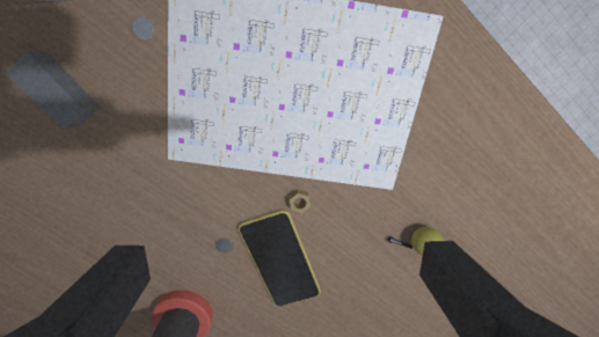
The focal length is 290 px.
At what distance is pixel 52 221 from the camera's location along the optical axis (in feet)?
1.30

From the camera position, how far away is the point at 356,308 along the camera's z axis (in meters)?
0.47

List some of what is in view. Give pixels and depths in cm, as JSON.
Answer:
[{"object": "ball", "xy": [424, 236], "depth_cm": 38.8}, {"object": "nut", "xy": [300, 206], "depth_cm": 39.3}, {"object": "coin", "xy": [143, 28], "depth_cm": 31.6}, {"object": "phone", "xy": [279, 257], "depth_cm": 41.8}]

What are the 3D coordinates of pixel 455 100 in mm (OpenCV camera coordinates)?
(187, -82, 357)

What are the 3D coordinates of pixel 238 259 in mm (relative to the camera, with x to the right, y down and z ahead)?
(-90, 134, 428)

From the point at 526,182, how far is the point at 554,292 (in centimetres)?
20.8

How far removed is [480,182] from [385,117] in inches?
6.34

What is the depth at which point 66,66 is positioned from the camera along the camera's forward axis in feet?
1.08

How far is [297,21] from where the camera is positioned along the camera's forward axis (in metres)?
0.32

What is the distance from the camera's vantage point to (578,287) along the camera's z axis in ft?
1.52

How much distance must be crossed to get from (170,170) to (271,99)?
0.16m

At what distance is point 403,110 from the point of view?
359 mm

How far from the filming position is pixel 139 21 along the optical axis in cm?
31.4

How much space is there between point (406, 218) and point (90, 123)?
427mm

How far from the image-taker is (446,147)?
0.38 m

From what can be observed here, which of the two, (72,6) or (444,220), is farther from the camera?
(444,220)
